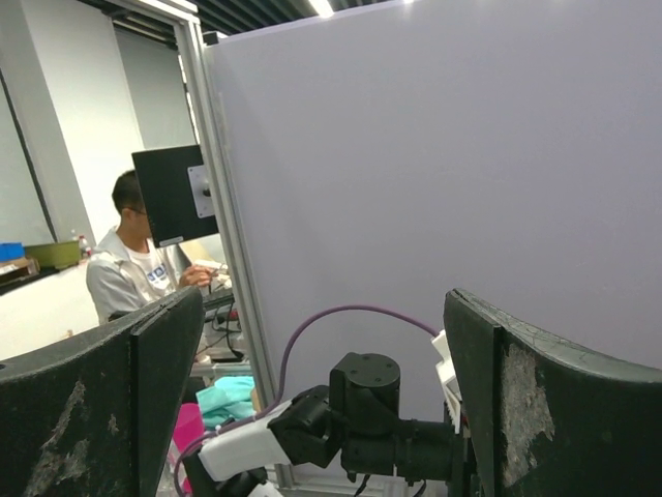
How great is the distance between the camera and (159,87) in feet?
13.634

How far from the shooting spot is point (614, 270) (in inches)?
24.08

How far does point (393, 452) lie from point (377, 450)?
17 mm

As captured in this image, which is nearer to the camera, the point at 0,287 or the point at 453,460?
the point at 453,460

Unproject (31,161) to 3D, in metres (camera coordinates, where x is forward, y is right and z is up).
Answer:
(3.134, -2.395, 0.658)

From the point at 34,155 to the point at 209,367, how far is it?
281.2cm

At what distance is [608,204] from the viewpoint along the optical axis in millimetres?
590

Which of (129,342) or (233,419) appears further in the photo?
(233,419)

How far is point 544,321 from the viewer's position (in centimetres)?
65.7

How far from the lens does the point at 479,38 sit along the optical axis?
0.577 m

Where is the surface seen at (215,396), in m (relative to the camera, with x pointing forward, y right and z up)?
(1.211, -0.368, -0.450)

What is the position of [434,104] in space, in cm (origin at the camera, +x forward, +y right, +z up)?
(61.5, 14.6, 21.4)

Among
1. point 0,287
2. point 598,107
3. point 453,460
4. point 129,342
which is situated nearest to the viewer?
point 129,342

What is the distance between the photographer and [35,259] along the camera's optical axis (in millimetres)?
2719

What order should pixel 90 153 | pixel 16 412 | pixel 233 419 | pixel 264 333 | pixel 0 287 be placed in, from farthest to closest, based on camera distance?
pixel 90 153 → pixel 0 287 → pixel 233 419 → pixel 264 333 → pixel 16 412

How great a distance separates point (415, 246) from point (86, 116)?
3.526m

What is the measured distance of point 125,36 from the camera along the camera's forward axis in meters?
3.803

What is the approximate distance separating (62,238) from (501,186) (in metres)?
3.636

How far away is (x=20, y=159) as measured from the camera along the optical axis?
3052 millimetres

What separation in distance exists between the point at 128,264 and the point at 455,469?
155.1 cm

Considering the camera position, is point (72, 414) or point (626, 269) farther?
point (626, 269)

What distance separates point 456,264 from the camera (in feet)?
2.194

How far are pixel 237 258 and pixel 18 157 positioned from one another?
3.280 metres
